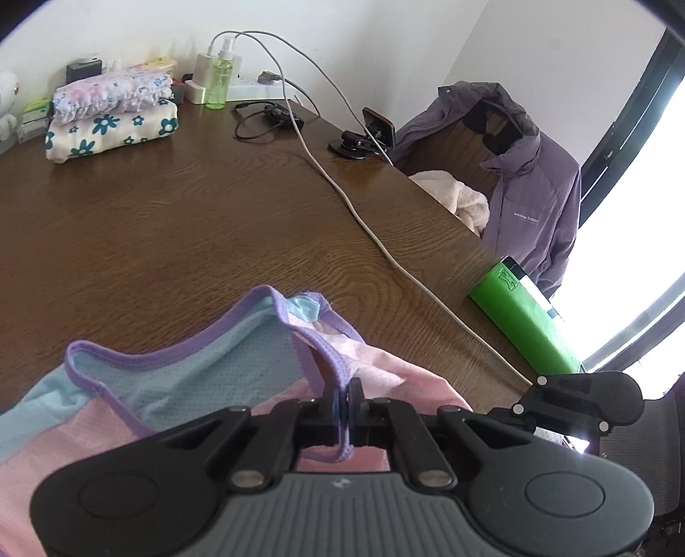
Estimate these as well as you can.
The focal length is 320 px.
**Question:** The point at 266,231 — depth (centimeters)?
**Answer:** Approx. 27.5 centimeters

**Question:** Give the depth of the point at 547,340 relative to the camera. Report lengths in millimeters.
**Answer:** Approx. 286 millimeters

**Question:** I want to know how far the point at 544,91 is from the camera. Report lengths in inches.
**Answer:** Approx. 29.3 inches

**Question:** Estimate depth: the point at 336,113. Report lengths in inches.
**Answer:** Approx. 31.0 inches

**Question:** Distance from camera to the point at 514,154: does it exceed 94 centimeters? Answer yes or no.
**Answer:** No

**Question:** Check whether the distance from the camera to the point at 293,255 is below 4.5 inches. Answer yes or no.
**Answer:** No

